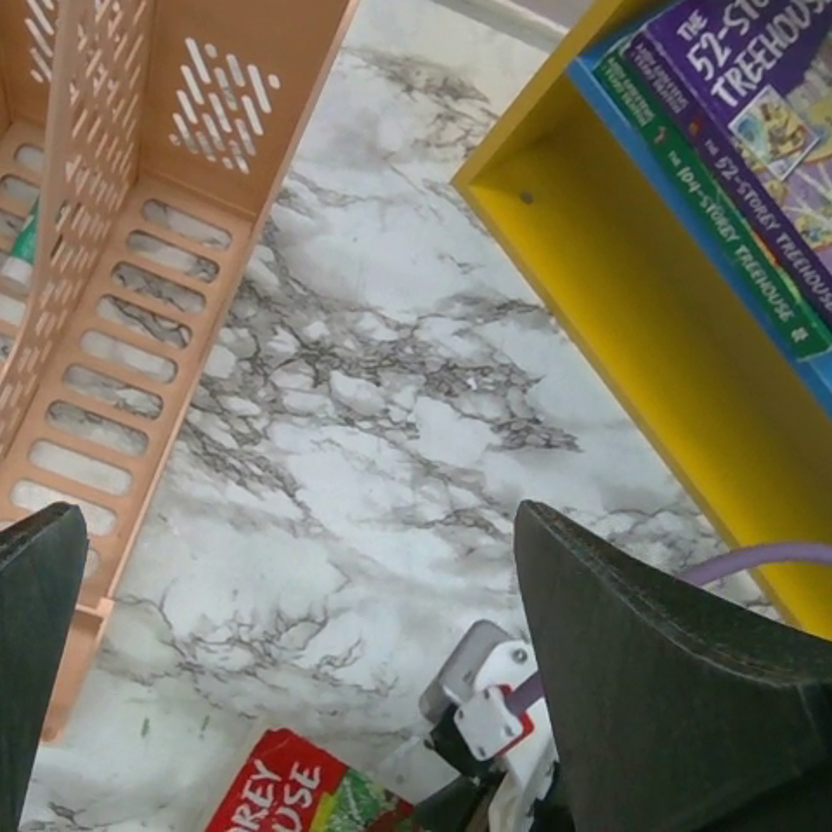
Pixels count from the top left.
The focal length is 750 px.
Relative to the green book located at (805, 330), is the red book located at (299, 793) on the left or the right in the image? left
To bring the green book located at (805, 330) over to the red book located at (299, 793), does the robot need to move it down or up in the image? down
